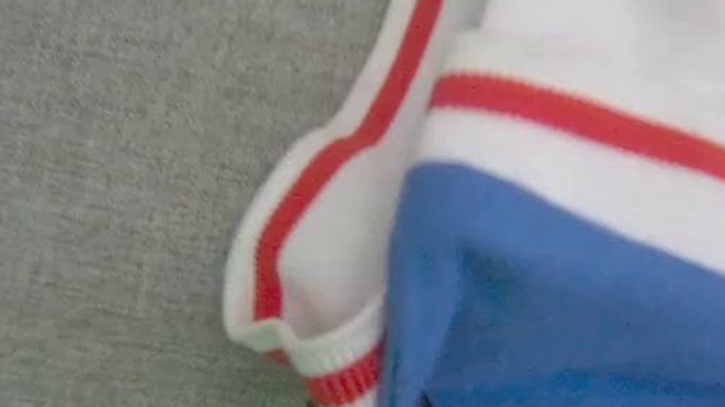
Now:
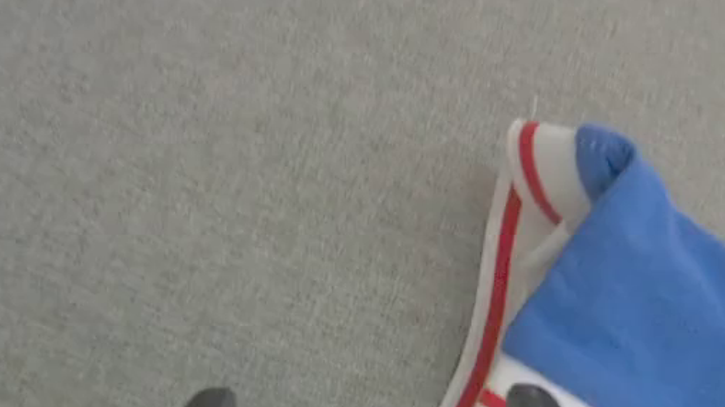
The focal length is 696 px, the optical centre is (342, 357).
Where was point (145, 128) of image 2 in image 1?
out of view
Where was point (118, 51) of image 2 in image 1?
out of view
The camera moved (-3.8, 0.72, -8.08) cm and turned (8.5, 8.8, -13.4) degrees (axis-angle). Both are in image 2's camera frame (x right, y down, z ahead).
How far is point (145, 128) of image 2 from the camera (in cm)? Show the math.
Match in image 1: out of view, so can't triangulate
Depth ~ 18.4 cm
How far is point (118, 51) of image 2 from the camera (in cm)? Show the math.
Match in image 1: out of view, so can't triangulate
Depth ~ 18.7 cm
